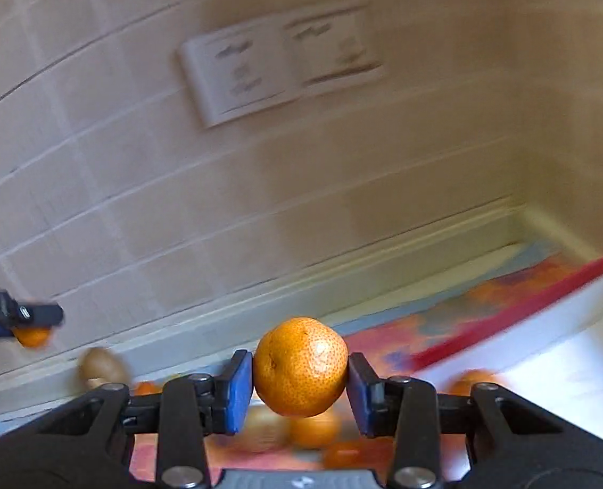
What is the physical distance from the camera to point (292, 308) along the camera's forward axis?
43.6 centimetres

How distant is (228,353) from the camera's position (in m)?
0.435

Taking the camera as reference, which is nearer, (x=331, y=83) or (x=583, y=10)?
(x=583, y=10)

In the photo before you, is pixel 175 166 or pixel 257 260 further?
pixel 257 260

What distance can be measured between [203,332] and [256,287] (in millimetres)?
80

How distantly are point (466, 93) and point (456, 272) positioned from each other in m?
0.204

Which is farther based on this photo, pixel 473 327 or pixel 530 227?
pixel 530 227

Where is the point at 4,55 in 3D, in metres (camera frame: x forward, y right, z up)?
(0.279, -0.293, 0.193)

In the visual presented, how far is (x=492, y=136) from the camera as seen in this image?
0.401 metres

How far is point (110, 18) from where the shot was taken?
29.2 cm

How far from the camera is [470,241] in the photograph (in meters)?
0.439

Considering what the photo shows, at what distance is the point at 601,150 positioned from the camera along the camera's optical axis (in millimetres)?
271

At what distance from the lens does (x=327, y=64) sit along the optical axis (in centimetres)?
34.1

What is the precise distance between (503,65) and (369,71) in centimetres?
16.1

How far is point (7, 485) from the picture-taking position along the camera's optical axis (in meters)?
0.042

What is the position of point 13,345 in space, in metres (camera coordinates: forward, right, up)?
(0.414, -0.384, -0.129)

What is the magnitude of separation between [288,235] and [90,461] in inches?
14.38

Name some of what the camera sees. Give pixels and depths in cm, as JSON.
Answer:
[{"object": "red-rimmed white box", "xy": [581, 308], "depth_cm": 25.3}, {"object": "kiwi", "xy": [102, 367], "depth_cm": 38.4}, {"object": "white socket plate", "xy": [283, 59], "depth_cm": 33.2}]
